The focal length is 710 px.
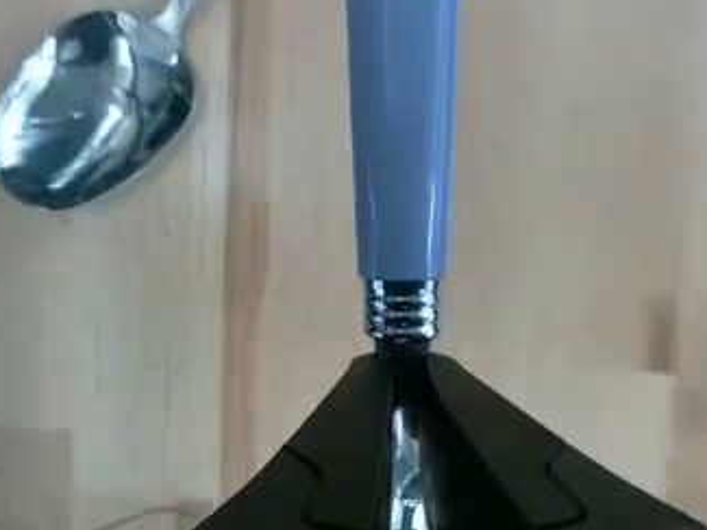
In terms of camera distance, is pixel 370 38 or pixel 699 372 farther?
pixel 699 372

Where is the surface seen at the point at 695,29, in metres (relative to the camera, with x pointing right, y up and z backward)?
(0.093, 0.065, -0.194)

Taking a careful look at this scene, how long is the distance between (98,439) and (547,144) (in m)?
0.155

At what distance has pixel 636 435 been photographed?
211mm

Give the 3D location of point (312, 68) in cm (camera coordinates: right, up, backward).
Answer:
(-1.1, 5.3, -19.4)

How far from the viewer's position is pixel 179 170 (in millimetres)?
197

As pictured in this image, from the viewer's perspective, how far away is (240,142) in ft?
0.643

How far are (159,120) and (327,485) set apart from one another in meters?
0.139

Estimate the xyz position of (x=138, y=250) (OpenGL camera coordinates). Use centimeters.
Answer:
(-6.1, 0.4, -20.0)

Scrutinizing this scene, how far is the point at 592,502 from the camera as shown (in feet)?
0.205

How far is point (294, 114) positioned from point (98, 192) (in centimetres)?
5.6

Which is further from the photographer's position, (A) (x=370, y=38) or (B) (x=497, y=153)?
(B) (x=497, y=153)

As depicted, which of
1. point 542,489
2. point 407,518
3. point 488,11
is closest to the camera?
point 542,489

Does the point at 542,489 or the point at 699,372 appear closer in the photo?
the point at 542,489

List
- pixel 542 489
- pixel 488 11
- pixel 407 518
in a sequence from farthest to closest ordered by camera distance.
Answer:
pixel 488 11
pixel 407 518
pixel 542 489

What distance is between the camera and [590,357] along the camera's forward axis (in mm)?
207

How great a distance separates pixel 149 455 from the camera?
0.209m

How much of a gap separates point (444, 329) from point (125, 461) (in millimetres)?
102

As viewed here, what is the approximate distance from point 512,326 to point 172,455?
107 millimetres

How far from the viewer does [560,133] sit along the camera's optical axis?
0.198 m

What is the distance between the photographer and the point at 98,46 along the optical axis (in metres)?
0.179

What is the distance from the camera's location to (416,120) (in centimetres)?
9.6

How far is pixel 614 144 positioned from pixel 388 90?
12.4 centimetres
